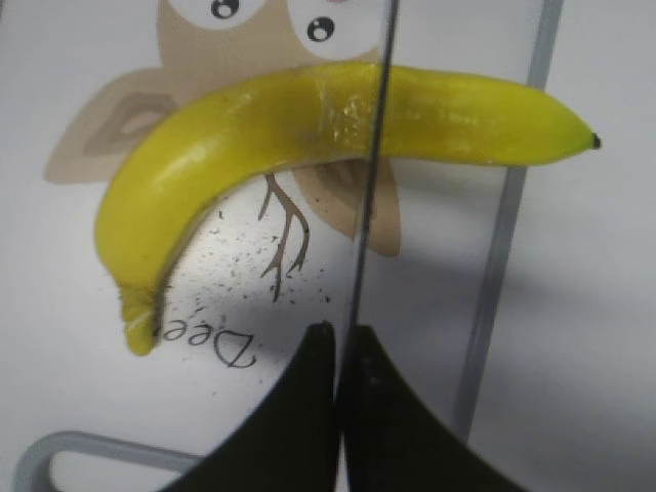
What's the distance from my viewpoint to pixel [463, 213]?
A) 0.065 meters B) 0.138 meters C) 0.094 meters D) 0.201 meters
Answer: D
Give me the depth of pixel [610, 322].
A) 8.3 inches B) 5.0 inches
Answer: A
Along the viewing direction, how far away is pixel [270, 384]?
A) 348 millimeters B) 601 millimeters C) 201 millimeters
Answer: C
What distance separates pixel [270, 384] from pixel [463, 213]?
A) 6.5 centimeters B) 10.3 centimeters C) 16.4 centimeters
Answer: B
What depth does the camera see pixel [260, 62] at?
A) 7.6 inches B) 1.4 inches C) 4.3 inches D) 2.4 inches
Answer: A
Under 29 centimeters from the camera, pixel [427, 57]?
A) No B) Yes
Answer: B
